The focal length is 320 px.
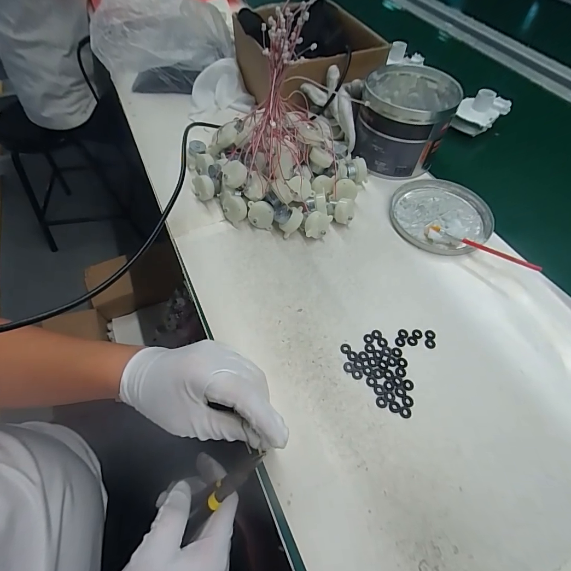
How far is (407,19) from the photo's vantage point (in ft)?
2.84

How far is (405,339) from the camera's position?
33.2 centimetres

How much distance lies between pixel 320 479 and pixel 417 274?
0.812 feet

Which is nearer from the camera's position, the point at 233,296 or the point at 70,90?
the point at 233,296

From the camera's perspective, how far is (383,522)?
246mm

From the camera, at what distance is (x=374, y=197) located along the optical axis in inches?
17.38

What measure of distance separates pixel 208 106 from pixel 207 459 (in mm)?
542

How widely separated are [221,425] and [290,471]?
0.07m

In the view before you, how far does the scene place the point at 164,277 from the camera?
1.01 meters

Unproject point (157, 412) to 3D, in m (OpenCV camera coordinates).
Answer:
(-0.105, 0.104, 0.261)

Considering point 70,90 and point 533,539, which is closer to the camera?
point 533,539

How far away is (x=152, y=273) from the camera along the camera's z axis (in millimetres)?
1010

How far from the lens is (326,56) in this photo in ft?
1.47

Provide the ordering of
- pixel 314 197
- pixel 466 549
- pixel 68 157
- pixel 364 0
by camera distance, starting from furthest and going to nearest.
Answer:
1. pixel 68 157
2. pixel 364 0
3. pixel 314 197
4. pixel 466 549

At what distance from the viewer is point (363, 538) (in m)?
0.24

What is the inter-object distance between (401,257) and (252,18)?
411 millimetres

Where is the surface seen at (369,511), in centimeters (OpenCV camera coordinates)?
(6.6, 17.8, 25.0)

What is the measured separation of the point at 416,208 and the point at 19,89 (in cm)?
107.5

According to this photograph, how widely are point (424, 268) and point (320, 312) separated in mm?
143

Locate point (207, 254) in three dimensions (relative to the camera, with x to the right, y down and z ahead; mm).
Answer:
(-95, -38, 386)

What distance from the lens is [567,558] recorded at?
237 millimetres

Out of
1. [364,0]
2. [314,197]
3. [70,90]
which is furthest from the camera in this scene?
[364,0]
